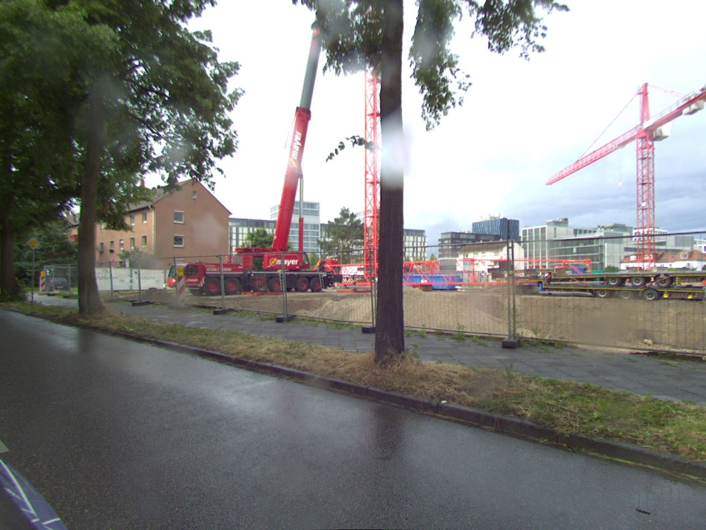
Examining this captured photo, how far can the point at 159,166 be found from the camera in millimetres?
16513

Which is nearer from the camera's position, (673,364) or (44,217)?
(673,364)

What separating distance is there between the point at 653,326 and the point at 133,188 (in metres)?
32.4

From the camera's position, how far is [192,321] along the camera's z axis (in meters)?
13.4

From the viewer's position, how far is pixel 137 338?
34.1 feet

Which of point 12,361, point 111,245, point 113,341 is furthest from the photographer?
point 111,245

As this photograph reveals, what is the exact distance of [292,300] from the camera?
33089mm

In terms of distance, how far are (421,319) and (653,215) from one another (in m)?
74.9

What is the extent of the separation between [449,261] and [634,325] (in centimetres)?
2322

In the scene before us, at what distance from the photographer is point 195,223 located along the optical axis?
53602 millimetres

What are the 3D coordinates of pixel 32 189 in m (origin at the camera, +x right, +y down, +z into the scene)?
(-15.40, -3.55, 21.59)

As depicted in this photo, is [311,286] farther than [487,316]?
Yes

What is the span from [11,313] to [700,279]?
36.0 meters

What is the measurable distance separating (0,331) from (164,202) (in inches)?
1626

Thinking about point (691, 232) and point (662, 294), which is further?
point (662, 294)

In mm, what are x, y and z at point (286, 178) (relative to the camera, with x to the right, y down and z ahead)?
(-6250, -7870, 41510)

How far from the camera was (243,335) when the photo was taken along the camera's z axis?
1012 centimetres

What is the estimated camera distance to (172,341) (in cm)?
960

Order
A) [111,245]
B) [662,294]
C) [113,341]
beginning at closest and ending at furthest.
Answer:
[113,341]
[662,294]
[111,245]

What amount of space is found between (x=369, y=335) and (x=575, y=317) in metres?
23.6

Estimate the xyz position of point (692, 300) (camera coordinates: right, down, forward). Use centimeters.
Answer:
(2166, 220, 2755)

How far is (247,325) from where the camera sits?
12364mm

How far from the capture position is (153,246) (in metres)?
49.9
